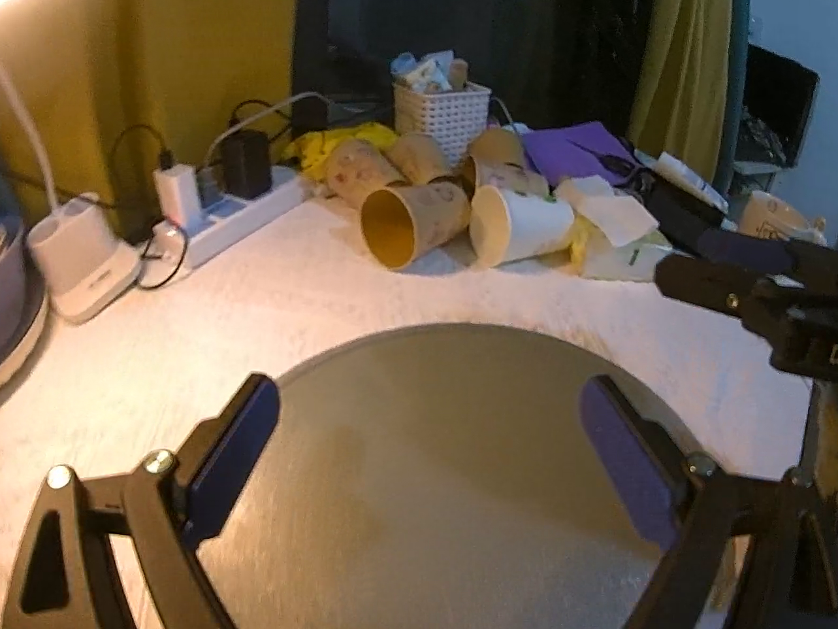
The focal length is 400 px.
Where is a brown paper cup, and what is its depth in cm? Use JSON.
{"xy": [398, 234], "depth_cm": 36.3}
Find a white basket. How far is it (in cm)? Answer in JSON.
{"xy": [452, 116], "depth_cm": 46.3}
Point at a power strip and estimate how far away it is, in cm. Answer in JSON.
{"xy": [227, 222], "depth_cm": 35.8}
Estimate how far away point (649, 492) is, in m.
0.069
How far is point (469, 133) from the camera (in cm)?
48.9
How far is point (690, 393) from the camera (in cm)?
24.5
